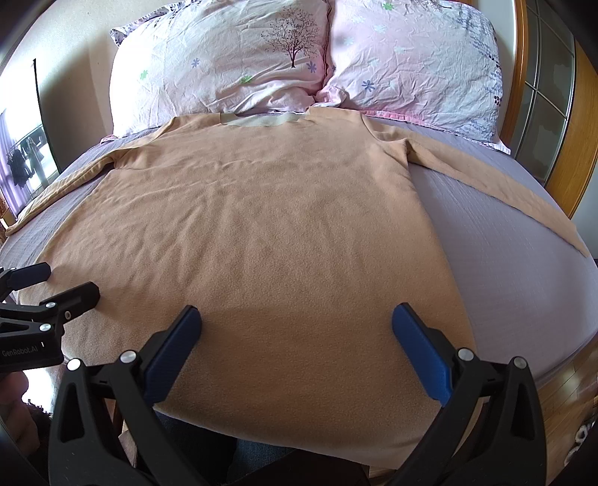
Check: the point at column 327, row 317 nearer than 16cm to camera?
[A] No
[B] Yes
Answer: [B]
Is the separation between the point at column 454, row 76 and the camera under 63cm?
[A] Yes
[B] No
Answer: [A]
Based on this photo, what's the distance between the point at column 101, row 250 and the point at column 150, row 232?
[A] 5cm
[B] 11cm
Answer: [A]
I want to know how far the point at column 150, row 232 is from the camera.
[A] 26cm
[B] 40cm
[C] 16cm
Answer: [C]
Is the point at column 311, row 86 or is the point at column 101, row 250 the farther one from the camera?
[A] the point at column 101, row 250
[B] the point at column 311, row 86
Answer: [B]
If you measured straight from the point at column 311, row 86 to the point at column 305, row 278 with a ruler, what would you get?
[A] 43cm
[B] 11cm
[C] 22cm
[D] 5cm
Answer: [A]
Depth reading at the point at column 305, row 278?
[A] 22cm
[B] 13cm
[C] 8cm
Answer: [B]
